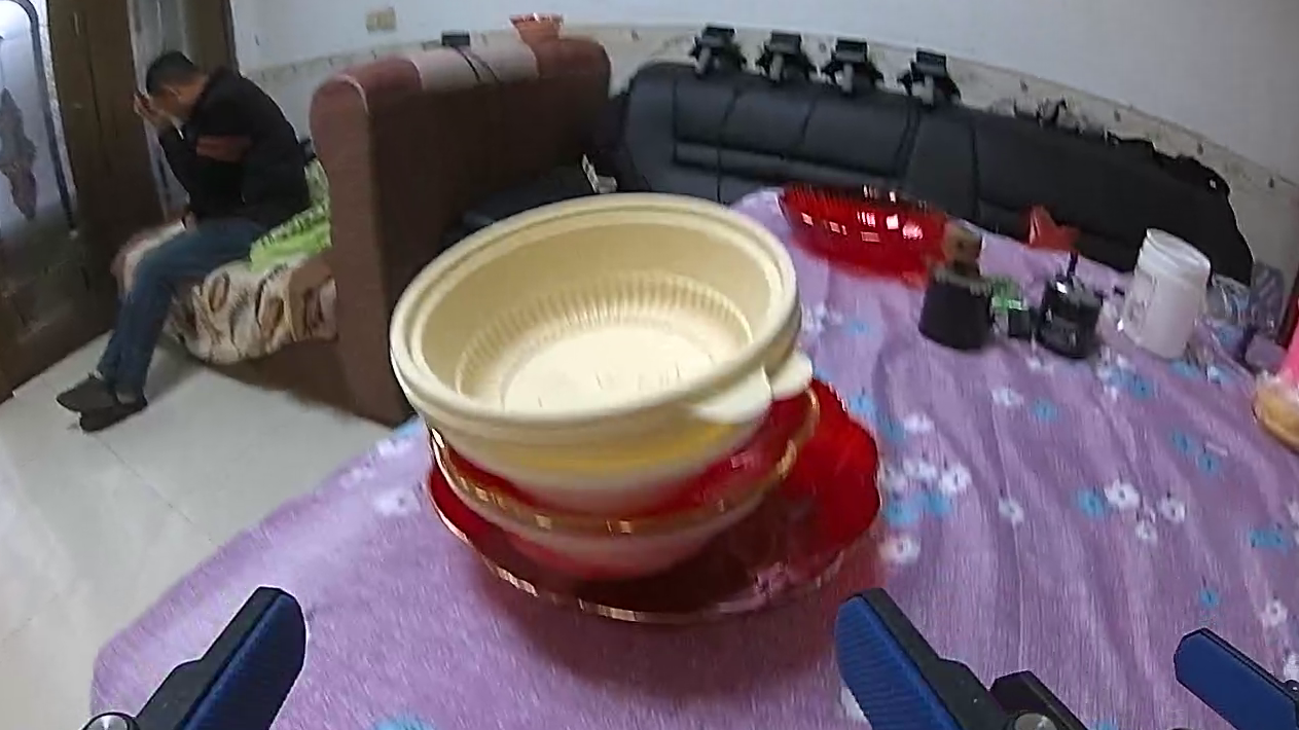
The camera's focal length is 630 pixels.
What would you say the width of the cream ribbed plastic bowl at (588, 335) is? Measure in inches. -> 5 in, roughly.
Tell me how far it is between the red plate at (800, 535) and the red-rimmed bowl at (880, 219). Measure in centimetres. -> I get 53 cm.
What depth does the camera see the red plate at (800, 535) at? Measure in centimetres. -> Looks like 27 cm.
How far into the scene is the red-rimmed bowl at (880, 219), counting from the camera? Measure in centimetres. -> About 64 cm.
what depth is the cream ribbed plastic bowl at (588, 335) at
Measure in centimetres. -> 28 cm from the camera.
